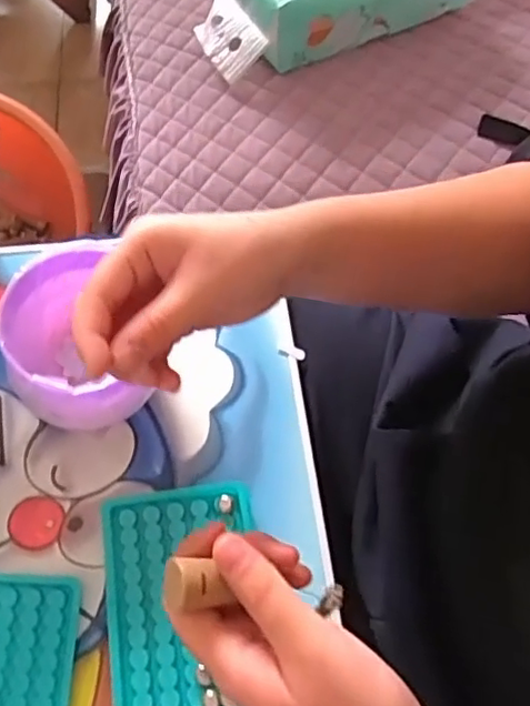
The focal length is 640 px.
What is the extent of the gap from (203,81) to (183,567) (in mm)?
594

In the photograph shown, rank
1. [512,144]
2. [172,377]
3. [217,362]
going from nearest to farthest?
[172,377]
[217,362]
[512,144]

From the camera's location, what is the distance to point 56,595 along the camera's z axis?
0.42m

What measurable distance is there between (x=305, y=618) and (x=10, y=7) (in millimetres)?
1629

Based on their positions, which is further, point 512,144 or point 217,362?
point 512,144

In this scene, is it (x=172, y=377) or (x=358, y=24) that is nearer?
(x=172, y=377)

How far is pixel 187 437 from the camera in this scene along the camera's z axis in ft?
1.55

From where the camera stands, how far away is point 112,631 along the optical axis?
39.5 centimetres

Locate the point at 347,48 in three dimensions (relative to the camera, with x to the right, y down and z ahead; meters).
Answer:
(0.092, -0.358, 0.731)

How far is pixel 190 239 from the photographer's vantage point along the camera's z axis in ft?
1.01

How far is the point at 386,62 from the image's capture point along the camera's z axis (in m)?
0.74

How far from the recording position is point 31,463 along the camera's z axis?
0.45 metres

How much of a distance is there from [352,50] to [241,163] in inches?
8.26

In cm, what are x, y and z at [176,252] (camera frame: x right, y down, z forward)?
(-4.5, -5.0, 30.8)

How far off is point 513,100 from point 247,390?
0.50 meters

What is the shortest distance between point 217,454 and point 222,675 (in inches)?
7.71

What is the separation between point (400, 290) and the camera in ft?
1.30

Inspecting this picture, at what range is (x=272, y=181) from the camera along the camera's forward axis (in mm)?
660

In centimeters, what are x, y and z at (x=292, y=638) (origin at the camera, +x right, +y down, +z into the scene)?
(0.8, 11.3, 27.6)

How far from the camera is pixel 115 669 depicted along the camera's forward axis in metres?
0.39

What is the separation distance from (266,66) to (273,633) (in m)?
0.63

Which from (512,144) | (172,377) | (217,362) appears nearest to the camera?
(172,377)
